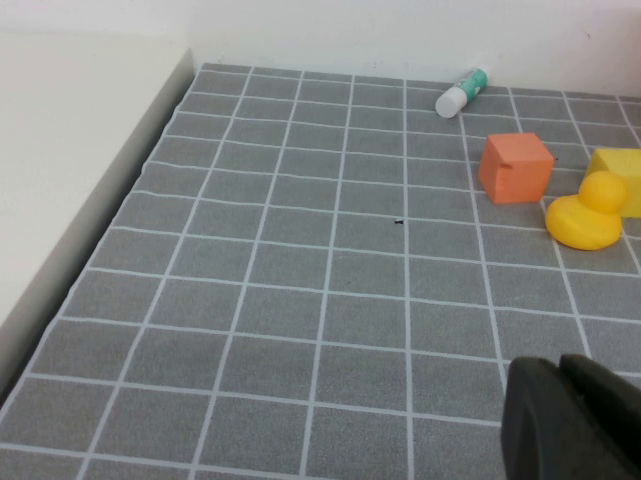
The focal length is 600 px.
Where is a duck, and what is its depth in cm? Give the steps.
Pixel: (582, 220)
Opposite edges: (579, 249), (592, 173)
Apparent size = √((592 − 579)² + (249 − 173)²) = 77 px
True size ≈ 5.1 cm
Depth = focal length × true size ÷ apparent size = 600 × 5.1 ÷ 77 = 39.7 cm
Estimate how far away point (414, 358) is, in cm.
33.2
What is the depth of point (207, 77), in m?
0.59
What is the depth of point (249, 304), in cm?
36.0
